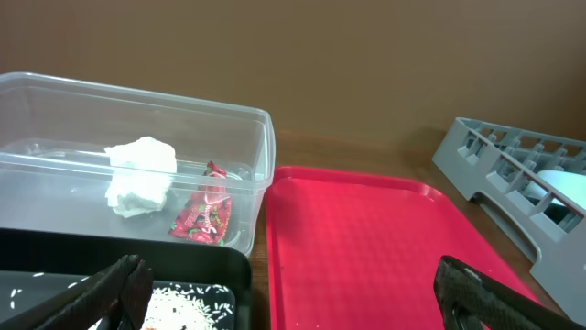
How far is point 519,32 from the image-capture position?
1.884 ft

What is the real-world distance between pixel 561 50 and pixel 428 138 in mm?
304

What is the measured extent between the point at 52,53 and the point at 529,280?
31.87 inches

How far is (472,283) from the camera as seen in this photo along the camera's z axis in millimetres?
75

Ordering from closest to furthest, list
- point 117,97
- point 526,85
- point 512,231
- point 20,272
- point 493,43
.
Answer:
point 20,272, point 117,97, point 512,231, point 493,43, point 526,85

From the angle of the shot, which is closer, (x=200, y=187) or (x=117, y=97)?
(x=200, y=187)

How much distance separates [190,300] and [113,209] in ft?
0.458

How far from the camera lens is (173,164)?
36.2cm

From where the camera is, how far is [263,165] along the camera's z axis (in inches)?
12.33

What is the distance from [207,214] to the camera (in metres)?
0.328

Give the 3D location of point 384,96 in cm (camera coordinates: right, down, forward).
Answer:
(18.7, -14.3, 61.6)

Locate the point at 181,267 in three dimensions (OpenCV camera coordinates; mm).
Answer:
(-101, 91, 266)

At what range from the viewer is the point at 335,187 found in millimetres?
468

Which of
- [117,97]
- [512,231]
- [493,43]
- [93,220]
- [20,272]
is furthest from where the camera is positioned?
[493,43]

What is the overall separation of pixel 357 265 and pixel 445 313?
0.850 feet

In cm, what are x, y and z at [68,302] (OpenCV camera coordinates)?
(-4.9, 3.0, 6.4)

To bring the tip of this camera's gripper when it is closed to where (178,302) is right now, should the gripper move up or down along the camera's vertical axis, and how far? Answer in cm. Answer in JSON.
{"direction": "down", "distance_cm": 8.4}

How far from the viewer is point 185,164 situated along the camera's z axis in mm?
425

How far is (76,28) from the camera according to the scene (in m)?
0.495

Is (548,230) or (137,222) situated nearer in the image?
(137,222)

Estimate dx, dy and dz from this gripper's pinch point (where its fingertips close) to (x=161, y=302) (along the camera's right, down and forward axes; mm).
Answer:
(-112, 83, 156)

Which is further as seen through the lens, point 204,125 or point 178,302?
point 204,125

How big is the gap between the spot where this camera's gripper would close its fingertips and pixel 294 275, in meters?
0.227

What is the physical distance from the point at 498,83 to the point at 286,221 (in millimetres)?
565

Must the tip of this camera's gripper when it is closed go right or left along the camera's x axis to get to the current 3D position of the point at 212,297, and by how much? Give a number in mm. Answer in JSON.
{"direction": "left", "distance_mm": 72}

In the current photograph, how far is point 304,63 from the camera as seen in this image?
565 millimetres

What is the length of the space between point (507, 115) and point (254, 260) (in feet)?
2.201
